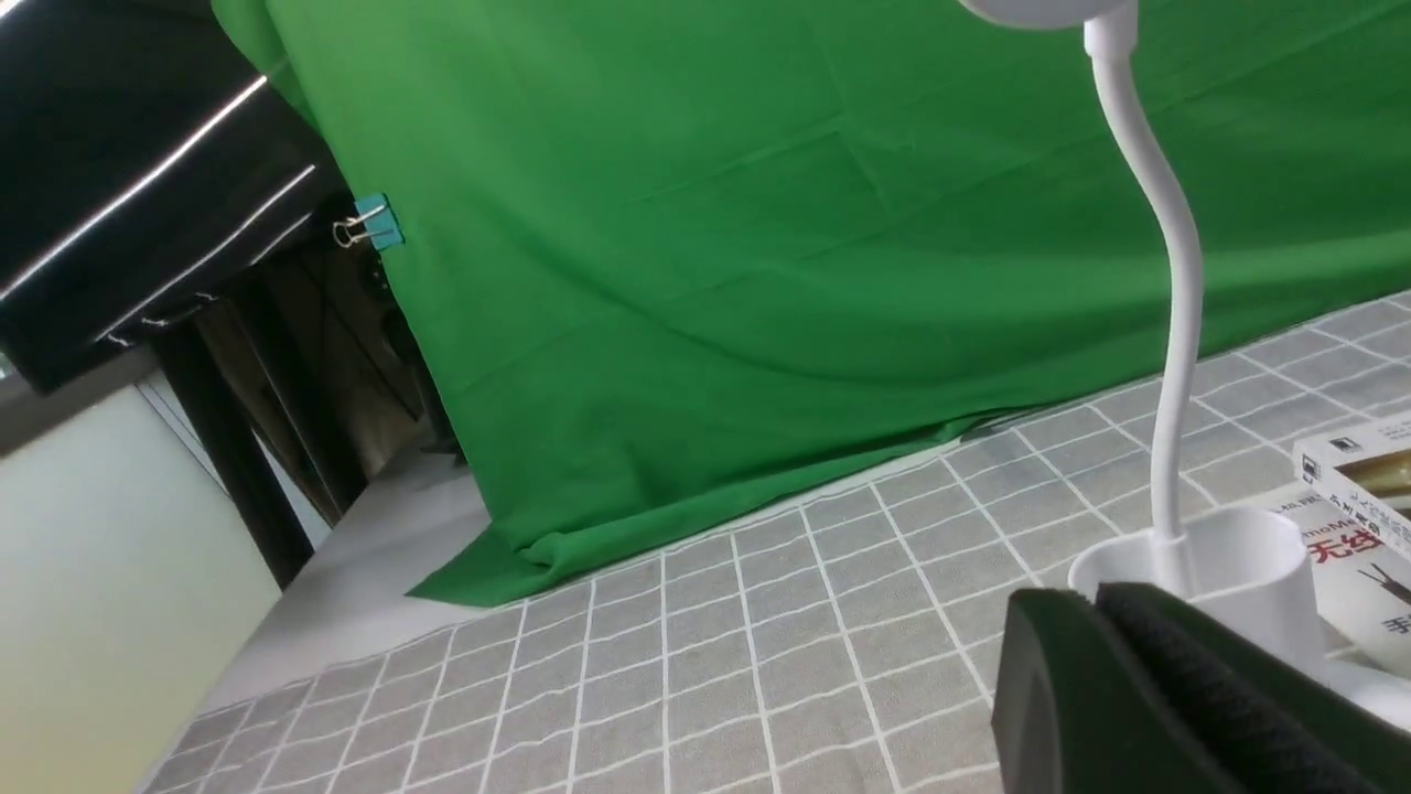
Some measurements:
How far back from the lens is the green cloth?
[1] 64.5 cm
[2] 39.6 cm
1
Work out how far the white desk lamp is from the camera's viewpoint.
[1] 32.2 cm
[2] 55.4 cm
1
